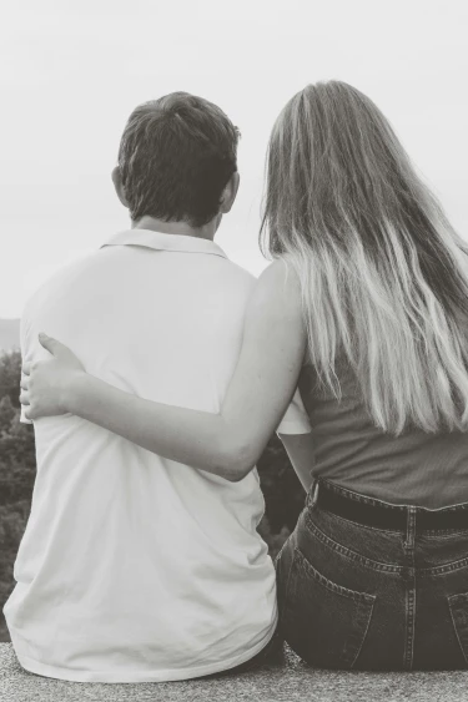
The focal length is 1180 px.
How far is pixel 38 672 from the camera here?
109 inches

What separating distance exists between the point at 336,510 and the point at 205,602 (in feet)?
1.21

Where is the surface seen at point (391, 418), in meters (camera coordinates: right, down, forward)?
(0.35, 0.15, 2.66)

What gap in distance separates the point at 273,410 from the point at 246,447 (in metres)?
0.12

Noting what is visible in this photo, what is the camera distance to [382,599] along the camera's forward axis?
2677 mm

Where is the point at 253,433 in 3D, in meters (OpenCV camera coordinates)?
(0.04, 0.18, 2.62)

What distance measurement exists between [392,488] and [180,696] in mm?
659

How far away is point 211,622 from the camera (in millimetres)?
2671

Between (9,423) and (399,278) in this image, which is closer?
(399,278)

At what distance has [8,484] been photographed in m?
10.4

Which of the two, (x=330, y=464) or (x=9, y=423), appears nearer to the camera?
(x=330, y=464)

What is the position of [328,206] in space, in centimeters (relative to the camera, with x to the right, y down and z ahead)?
(23, -34, 279)

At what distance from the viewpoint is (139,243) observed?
9.02ft

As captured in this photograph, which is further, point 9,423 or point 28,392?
point 9,423

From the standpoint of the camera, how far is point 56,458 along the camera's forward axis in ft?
8.90

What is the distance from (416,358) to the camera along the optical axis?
265 cm

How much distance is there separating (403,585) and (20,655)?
0.92 meters

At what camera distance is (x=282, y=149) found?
290cm

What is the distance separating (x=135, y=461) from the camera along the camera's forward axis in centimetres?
267

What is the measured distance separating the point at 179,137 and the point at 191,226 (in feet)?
0.71

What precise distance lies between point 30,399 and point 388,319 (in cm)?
83
